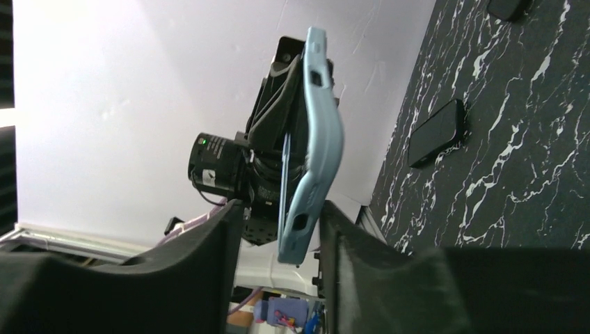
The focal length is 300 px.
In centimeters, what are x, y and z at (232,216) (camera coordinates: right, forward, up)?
(-2.8, 13.5, -2.1)

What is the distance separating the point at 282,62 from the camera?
12.45 inches

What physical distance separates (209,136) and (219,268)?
0.779 feet

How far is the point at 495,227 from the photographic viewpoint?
0.345 meters

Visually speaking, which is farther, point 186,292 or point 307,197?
point 307,197

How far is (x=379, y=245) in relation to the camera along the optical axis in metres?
0.087

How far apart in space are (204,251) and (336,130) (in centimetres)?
5.8

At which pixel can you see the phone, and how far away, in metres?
(437,134), 0.496 metres

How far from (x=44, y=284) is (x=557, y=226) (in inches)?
14.24

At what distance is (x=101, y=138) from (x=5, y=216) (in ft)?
6.114

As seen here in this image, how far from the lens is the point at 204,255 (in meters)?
0.095

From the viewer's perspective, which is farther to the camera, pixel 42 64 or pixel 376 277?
pixel 42 64

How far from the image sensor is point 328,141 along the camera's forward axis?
0.100 m

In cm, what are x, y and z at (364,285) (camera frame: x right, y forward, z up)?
(1.6, 7.2, -2.7)

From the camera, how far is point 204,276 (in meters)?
0.096

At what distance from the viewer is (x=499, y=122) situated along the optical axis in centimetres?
37.7

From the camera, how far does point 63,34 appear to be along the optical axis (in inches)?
27.70

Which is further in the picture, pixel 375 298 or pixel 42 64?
pixel 42 64
